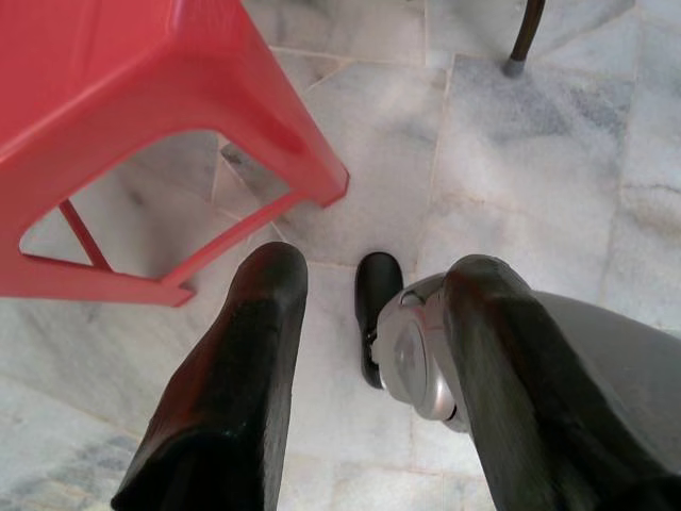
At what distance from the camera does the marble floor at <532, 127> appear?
Somewhere near 25.4 inches.

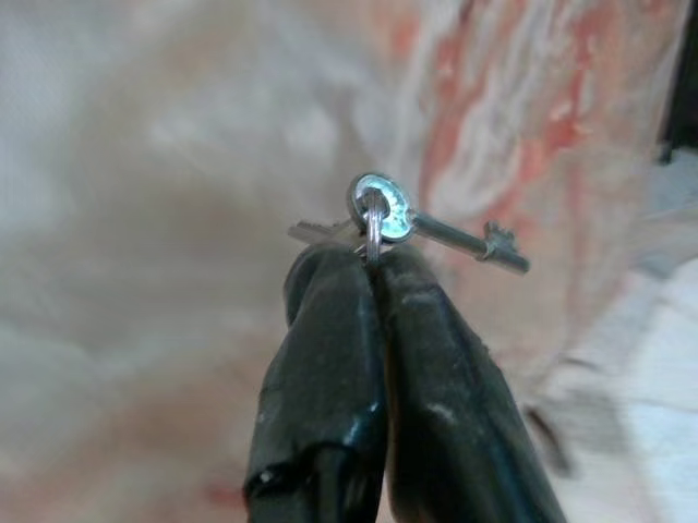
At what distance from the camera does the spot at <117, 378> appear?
Somewhere near 6.8 inches.

